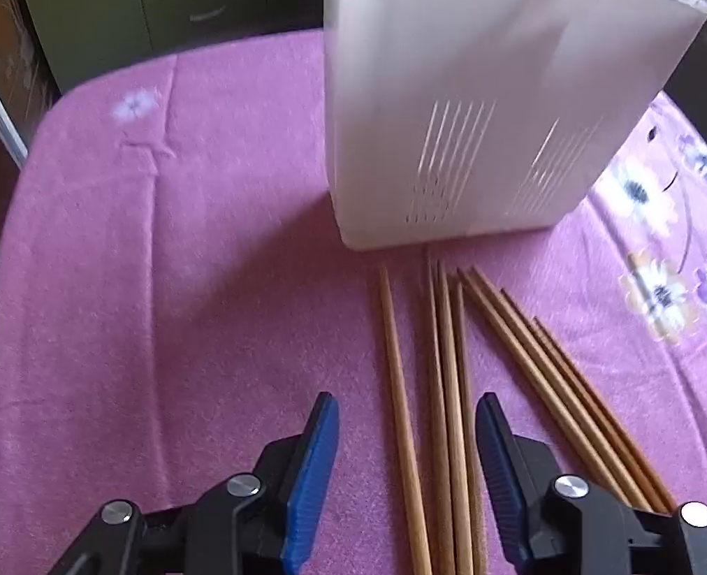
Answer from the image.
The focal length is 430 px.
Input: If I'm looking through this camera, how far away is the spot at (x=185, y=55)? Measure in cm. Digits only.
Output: 30.9
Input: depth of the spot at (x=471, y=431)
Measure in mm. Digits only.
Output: 175
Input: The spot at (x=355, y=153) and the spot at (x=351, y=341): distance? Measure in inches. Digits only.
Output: 3.4
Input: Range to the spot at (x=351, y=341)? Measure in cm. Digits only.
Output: 19.6
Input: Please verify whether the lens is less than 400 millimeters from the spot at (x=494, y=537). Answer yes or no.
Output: yes
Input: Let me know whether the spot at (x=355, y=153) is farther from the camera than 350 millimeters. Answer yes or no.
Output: no
